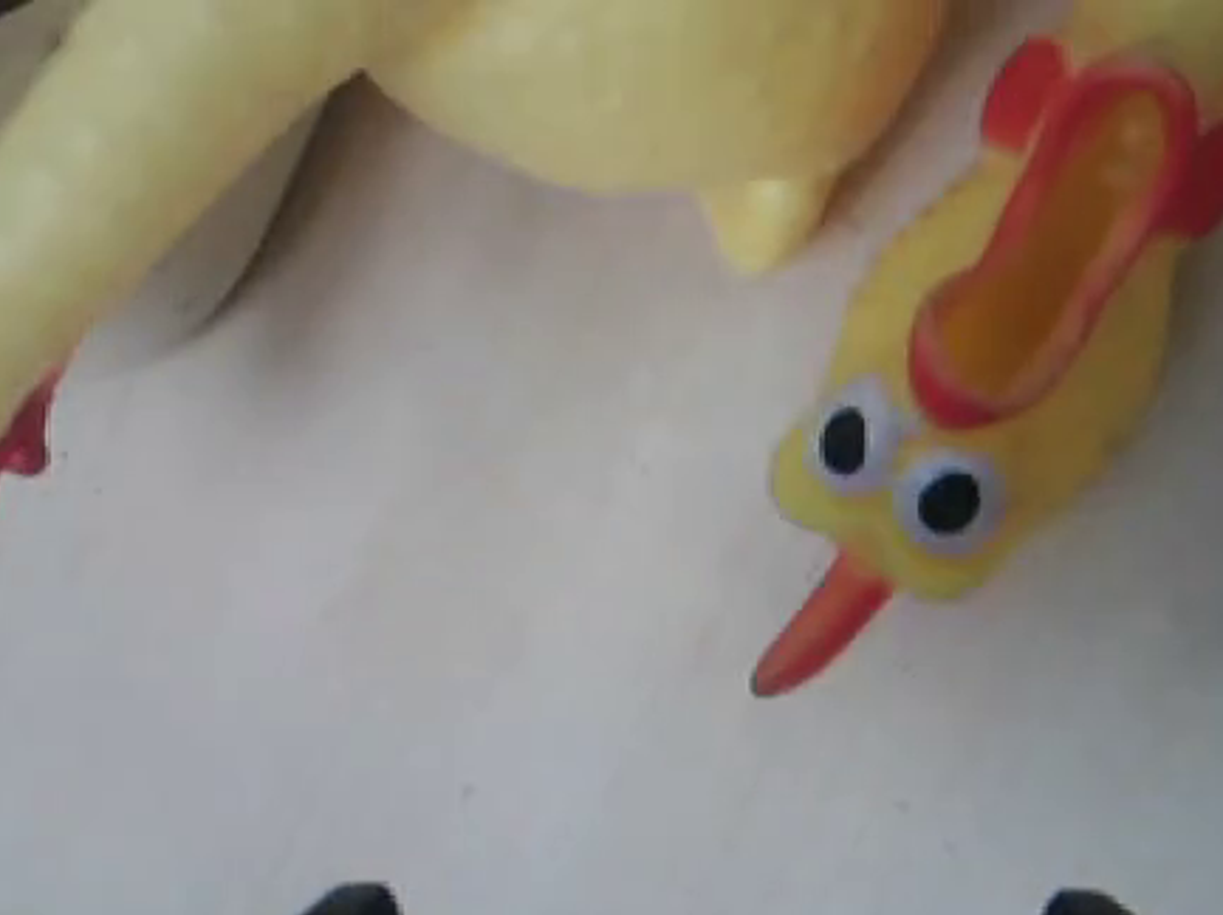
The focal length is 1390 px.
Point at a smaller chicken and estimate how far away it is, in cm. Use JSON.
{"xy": [998, 365], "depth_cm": 13.2}
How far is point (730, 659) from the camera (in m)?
0.196
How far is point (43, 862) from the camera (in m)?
0.245
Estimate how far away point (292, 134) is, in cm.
21.2
